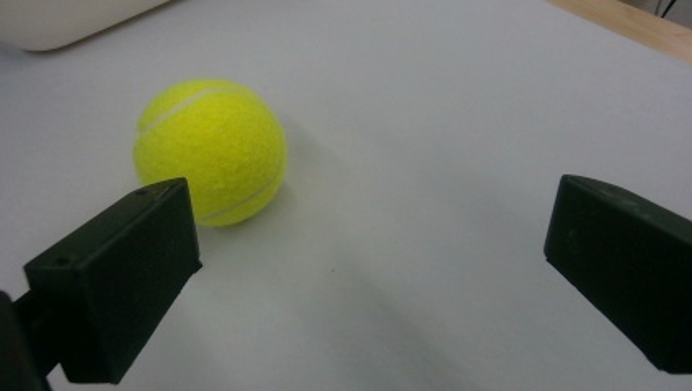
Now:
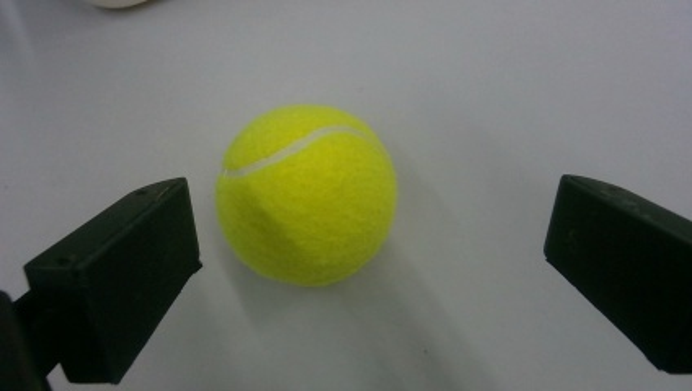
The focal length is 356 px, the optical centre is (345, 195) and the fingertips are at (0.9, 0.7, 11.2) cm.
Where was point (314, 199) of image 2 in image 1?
[205, 134]
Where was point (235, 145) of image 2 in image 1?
[146, 113]
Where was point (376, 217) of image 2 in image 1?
[260, 150]
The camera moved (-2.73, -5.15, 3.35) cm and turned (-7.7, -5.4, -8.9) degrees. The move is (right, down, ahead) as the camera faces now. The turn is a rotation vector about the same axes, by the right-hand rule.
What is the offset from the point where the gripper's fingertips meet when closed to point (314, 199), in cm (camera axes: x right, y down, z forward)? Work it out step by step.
Match in image 1: (205, 134)
Lens distortion: small
Without the rotation = (205, 134) rotated by (7.7, 5.4, 8.9) degrees = (253, 67)
Parallax in y = 67 - 199 = -132 px
Pixels from centre = 67 - 195 = -128 px
Depth = (focal length * move down - pixels from centre * move ahead) / parallax = (356 * (-5.15) - (-128) * 3.35) / (-132) = (-1833.4 - (-428.8)) / (-132) = -1404.6 / (-132) = 10.6 cm
Right of the camera = (x - centre x) * depth / focal length = (314 - 345) * 10.6 / 356 = -0.9 cm
Down from the camera = (y - centre y) * depth / focal length = (199 - 195) * 10.6 / 356 = 0.1 cm
Offset = (right, down, depth) - fingertips = (-0.9, 0.1, 10.6) - (0.9, 0.7, 11.2) = (-1.8, -0.6, -0.6) cm
Is that point where the fingertips would close? yes
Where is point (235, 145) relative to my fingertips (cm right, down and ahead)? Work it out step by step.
Match in image 1: (146, 113)
Lens distortion: small
Without the rotation = (146, 113) rotated by (7.7, 5.4, 8.9) degrees = (198, 38)
Parallax in y = 38 - 145 = -107 px
Pixels from centre = 38 - 195 = -157 px
Depth = (focal length * move down - pixels from centre * move ahead) / parallax = (356 * (-5.15) - (-157) * 3.35) / (-107) = (-1833.4 - (-525.95)) / (-107) = -1307.45 / (-107) = 12.2 cm
Right of the camera = (x - centre x) * depth / focal length = (235 - 345) * 12.2 / 356 = -3.8 cm
Down from the camera = (y - centre y) * depth / focal length = (145 - 195) * 12.2 / 356 = -1.7 cm
Offset = (right, down, depth) - fingertips = (-3.8, -1.7, 12.2) - (0.9, 0.7, 11.2) = (-4.7, -2.4, 1.0) cm
Is that point where the fingertips would close? no
